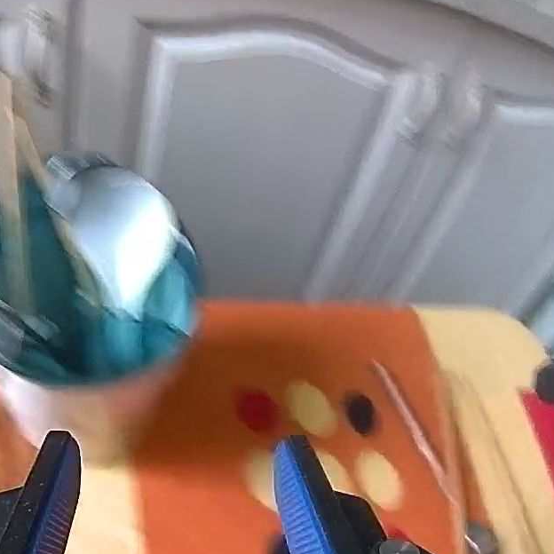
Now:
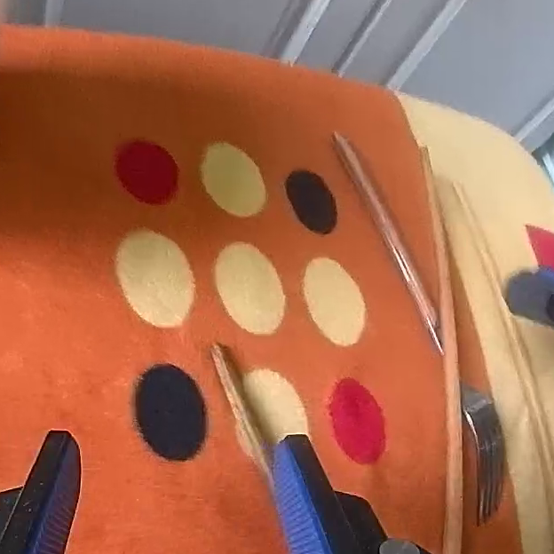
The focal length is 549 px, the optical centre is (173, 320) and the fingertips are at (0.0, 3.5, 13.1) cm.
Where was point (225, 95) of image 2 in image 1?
[297, 343]
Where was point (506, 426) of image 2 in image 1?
[501, 539]
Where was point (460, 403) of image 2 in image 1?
[465, 531]
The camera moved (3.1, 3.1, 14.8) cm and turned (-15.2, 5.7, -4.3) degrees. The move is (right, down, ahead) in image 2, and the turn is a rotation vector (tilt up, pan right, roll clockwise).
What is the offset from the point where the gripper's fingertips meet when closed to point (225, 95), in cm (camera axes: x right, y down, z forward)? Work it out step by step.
Match in image 1: (297, 343)
Lens distortion: too large to triangulate
Depth ≈ 27.0 cm
Right of the camera ≈ 2.7 cm
Down from the camera ≈ -11.8 cm
From the fingertips = (right, down, depth) - fingertips = (2.7, -11.8, 27.0) - (0.0, 3.5, 13.1) = (2.7, -15.3, 13.9) cm
Between the fingers? no
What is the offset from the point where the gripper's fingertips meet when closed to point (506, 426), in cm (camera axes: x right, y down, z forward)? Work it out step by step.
Match in image 1: (501, 539)
Lens distortion: too large to triangulate
Depth ≈ 23.4 cm
Right of the camera ≈ 16.6 cm
Down from the camera ≈ 5.3 cm
From the fingertips = (right, down, depth) - fingertips = (16.6, 5.3, 23.4) - (0.0, 3.5, 13.1) = (16.6, 1.8, 10.3) cm
Between the fingers? no
